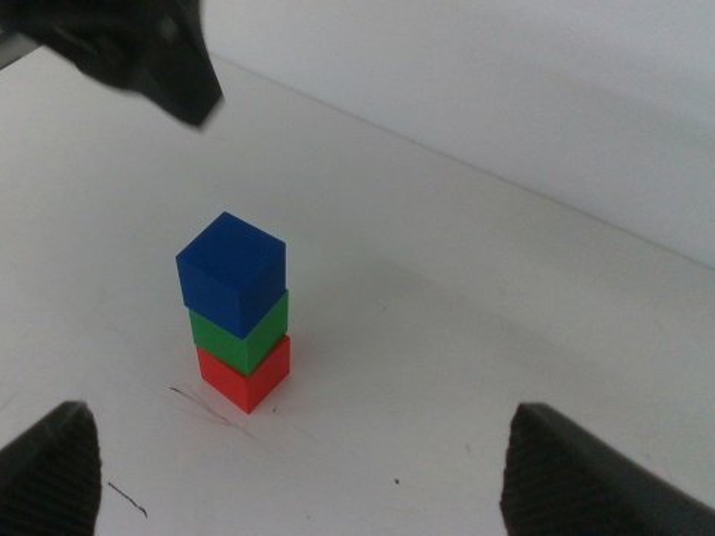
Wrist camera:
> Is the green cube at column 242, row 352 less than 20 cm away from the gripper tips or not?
no
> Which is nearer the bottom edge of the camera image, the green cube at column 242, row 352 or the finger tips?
The finger tips are nearer the bottom of the camera image than the green cube at column 242, row 352.
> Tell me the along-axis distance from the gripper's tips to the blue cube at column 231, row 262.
That'd be 29.3 cm.
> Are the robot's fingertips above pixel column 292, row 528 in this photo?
Yes.
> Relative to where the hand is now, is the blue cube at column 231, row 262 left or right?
Pretty sure it's left.
